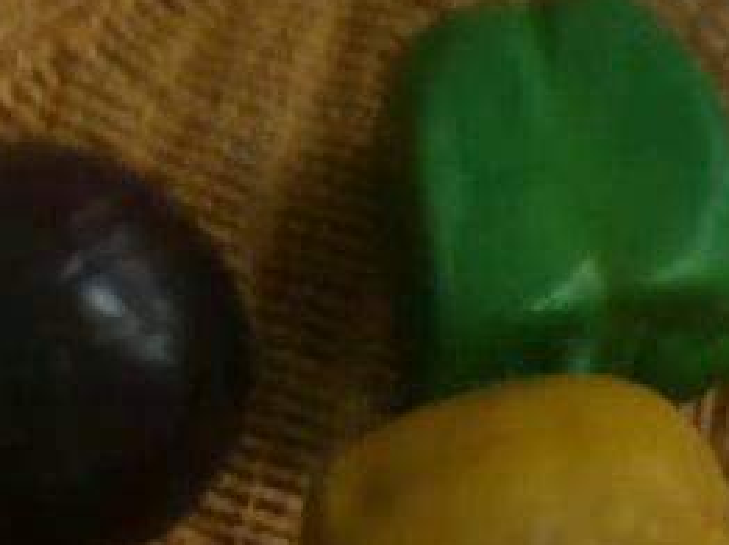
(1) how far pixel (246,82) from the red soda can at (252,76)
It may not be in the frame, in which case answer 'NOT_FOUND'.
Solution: NOT_FOUND
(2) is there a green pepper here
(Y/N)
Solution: Y
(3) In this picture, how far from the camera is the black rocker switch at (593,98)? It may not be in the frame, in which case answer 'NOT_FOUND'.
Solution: NOT_FOUND
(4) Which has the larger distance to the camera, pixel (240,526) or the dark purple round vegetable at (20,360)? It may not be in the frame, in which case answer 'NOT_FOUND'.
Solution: pixel (240,526)
